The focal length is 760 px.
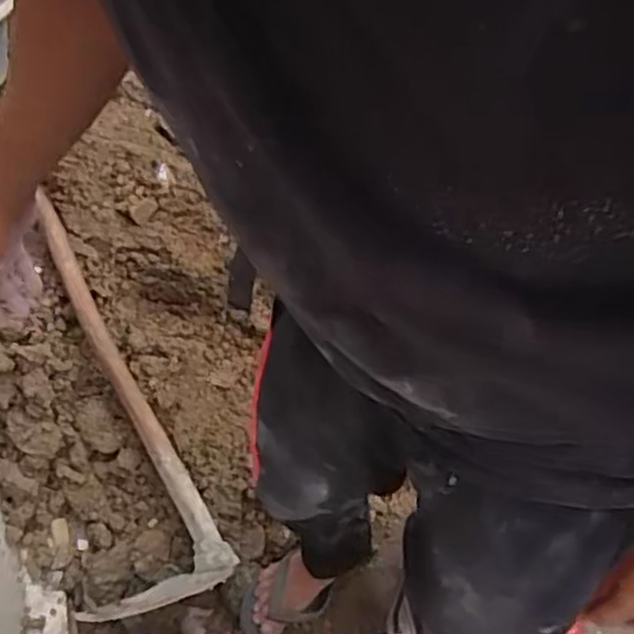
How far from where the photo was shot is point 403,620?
1156 mm

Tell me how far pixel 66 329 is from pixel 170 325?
18.4cm

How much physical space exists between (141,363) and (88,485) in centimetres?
22.1

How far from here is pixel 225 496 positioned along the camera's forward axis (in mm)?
1223

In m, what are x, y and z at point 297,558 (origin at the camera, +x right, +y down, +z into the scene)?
(-0.033, 0.390, 1.202)

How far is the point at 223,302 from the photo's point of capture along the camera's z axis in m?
1.305

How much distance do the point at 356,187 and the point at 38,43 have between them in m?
0.348

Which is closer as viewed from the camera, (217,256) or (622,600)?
(622,600)

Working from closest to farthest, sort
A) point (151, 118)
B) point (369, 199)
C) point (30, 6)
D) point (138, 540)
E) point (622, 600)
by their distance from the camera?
point (369, 199) < point (30, 6) < point (622, 600) < point (138, 540) < point (151, 118)

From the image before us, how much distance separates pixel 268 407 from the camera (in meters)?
0.689

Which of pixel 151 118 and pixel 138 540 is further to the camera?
pixel 151 118

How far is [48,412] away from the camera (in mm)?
1169

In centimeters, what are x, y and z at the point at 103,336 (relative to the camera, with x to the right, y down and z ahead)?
(-34.4, 3.1, 118.5)

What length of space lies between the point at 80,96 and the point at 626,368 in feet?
1.348

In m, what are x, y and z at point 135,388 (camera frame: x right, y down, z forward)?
(-0.291, 0.115, 1.184)

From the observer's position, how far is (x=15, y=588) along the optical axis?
1.127 metres

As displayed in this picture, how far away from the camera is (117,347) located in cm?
120.2

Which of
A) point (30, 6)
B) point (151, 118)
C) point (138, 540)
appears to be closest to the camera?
point (30, 6)

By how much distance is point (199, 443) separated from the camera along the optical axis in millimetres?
1244

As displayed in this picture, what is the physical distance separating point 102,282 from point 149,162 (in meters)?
0.218

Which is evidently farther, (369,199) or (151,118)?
(151,118)

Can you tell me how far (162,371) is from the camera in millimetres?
1209

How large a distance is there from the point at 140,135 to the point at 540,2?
46.94 inches
